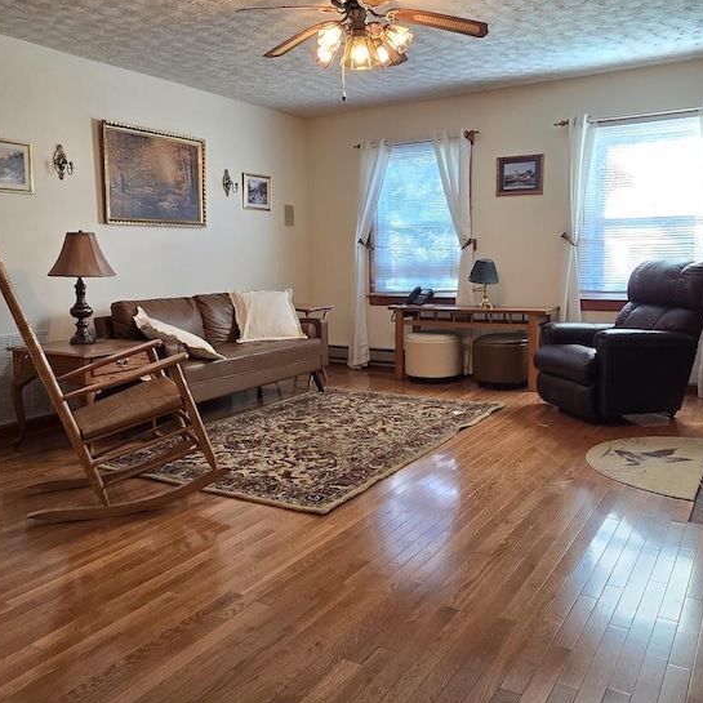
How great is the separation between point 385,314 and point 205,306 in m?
1.94

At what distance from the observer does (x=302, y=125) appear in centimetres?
677

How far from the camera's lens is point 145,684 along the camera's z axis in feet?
5.80

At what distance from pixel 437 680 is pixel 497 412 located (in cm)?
311

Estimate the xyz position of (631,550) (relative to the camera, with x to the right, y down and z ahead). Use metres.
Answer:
(1.00, 0.71, 2.55)

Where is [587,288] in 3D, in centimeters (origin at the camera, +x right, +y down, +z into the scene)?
(188, -50, 562)

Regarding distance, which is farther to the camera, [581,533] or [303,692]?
[581,533]

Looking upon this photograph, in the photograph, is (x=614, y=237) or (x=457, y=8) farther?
(x=614, y=237)

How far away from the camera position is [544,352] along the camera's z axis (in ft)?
15.4

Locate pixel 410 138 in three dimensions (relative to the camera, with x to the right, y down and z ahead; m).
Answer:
(0.53, -1.90, 6.24)

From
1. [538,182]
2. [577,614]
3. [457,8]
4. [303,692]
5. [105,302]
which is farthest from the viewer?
[538,182]

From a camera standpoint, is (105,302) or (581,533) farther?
(105,302)

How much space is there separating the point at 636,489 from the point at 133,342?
2.94m

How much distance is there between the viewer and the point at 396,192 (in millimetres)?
6371

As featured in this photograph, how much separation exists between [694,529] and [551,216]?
138 inches

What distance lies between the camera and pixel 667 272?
4543mm

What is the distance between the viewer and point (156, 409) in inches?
119

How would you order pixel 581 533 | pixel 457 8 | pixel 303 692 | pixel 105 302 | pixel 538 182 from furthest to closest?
1. pixel 538 182
2. pixel 105 302
3. pixel 457 8
4. pixel 581 533
5. pixel 303 692

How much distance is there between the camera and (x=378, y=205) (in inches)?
254

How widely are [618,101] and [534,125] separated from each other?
2.14 ft

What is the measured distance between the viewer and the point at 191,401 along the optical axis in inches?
125

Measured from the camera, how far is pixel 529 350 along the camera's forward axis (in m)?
5.49

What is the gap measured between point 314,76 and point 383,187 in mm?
1467
